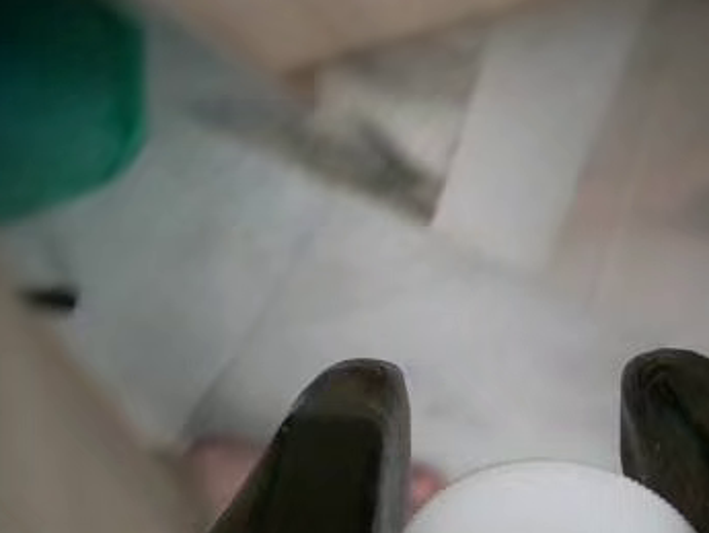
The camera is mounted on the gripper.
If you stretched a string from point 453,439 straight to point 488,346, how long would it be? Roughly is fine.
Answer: 82 mm
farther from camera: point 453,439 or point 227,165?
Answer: point 227,165
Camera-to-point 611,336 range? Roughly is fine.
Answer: 642 mm
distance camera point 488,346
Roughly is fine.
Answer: 681 mm
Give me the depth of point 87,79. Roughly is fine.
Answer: 853 mm
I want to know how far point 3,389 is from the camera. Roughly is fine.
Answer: 347 mm
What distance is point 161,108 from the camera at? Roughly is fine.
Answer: 888 mm
